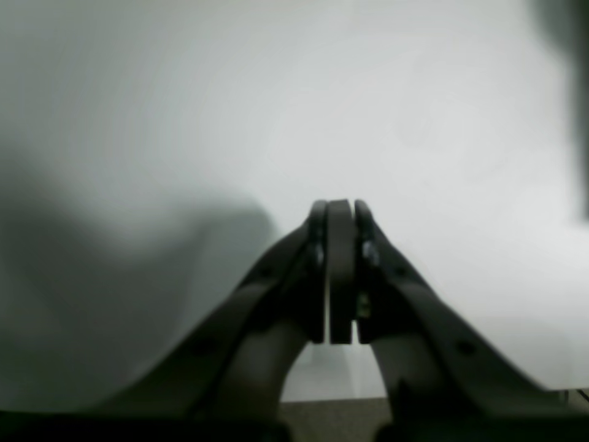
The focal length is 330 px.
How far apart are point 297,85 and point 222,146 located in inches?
2.05

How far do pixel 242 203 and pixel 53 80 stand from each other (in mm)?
141

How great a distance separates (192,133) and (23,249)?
13.2 cm

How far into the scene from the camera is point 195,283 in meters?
0.193

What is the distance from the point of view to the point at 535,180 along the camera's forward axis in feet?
0.469

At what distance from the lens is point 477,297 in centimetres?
15.0

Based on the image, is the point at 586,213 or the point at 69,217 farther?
the point at 69,217

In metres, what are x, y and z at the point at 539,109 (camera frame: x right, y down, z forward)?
(0.114, -0.052, 0.143)

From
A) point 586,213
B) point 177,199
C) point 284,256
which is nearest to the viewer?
point 284,256

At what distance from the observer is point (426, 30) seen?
15.8 cm

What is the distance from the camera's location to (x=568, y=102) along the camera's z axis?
0.457 feet

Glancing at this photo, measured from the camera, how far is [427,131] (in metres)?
0.157

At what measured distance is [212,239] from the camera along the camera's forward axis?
190 millimetres

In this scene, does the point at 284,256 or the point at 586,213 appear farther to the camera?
the point at 586,213

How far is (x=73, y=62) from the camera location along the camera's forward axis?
21.5 centimetres

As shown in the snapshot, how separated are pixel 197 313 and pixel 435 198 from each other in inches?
5.58

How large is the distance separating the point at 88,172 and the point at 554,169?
0.252 metres

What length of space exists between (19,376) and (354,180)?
9.60 inches

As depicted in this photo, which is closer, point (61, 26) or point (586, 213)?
point (586, 213)

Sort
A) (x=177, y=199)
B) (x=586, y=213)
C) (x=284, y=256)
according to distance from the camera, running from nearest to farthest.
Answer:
(x=284, y=256) < (x=586, y=213) < (x=177, y=199)

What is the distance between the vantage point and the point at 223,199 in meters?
0.189

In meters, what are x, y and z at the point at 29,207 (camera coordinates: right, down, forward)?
(-0.160, -0.008, 0.223)

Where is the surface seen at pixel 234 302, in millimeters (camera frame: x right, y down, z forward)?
(-13, 18, 76)
